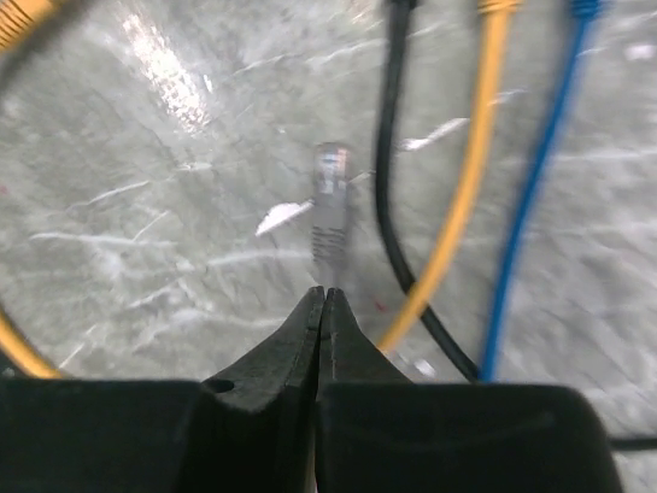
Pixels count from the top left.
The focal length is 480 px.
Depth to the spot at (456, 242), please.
The spot at (456, 242) sits about 18.1 cm away.
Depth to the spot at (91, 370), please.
The spot at (91, 370) sits about 19.6 cm away.
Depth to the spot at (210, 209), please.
The spot at (210, 209) sits about 17.6 cm away.
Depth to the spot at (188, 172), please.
The spot at (188, 172) sits about 17.2 cm away.
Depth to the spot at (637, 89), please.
The spot at (637, 89) sits about 16.5 cm away.
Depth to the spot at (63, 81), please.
The spot at (63, 81) sits about 16.2 cm away.
